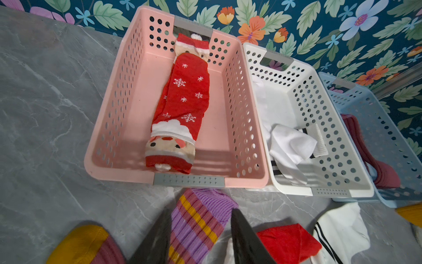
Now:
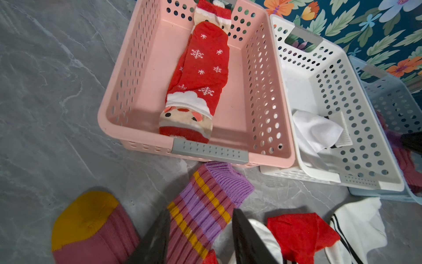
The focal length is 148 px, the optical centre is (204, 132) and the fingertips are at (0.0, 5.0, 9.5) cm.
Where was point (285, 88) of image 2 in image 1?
[258, 111]
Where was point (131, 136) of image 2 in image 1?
[115, 176]
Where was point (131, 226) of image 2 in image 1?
[121, 257]
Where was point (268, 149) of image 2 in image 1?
[247, 169]
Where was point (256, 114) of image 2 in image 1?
[236, 134]
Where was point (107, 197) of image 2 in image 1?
[97, 230]
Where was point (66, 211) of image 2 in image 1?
[58, 248]
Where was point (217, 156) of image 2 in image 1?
[196, 184]
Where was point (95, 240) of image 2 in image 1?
out of view
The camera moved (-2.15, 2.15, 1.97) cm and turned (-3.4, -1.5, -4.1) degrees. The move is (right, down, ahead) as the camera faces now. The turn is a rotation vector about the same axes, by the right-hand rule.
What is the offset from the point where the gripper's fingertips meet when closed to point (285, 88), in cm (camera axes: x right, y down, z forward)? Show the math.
In image 1: (258, 111)
Lens distortion: small
Corrected for the turn = (258, 111) rotated by (3.4, 1.5, 4.1) degrees = (265, 106)
Disparity in x = 265 - 285 = -20 px
Pixels from centre = 265 - 204 = 61 px
Depth = (focal length * move right - pixels from centre * move ahead) / disparity = (148 * (-2.15) - 61 * 1.97) / (-20) = (-318.2 - 120.17) / (-20) = -438.37 / (-20) = 21.9 cm
Right of the camera ~ 12.1 cm
Down from the camera ~ -6.1 cm
From the fingertips = (right, down, depth) - fingertips = (12.1, -6.1, 21.9) - (0.0, 5.0, 9.5) = (12.1, -11.1, 12.4) cm
Between the fingers? no
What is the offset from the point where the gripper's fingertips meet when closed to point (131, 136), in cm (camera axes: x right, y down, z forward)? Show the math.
In image 1: (115, 176)
Lens distortion: small, but non-square pixels can throw off triangulation
Depth ~ 12.5 cm
Right of the camera = (x - centre x) * depth / focal length = (131 - 204) * 12.5 / 148 = -6.2 cm
Down from the camera = (y - centre y) * depth / focal length = (136 - 132) * 12.5 / 148 = 0.3 cm
From the fingertips = (right, down, depth) - fingertips = (-6.2, 0.3, 12.5) - (0.0, 5.0, 9.5) = (-6.2, -4.7, 3.0) cm
Between the fingers? no
